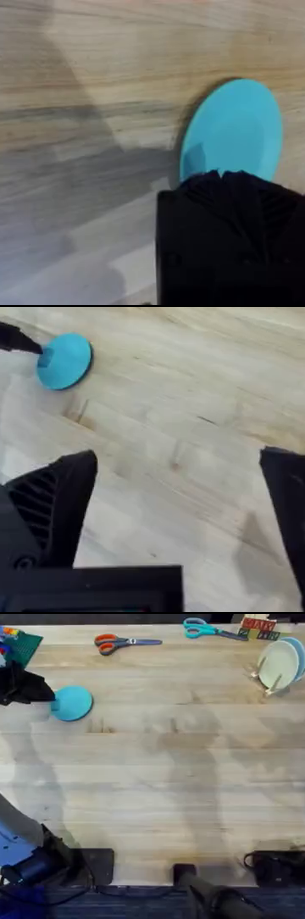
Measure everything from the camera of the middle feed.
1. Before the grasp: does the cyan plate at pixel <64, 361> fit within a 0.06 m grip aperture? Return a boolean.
False
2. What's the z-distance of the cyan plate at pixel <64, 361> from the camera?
665 mm
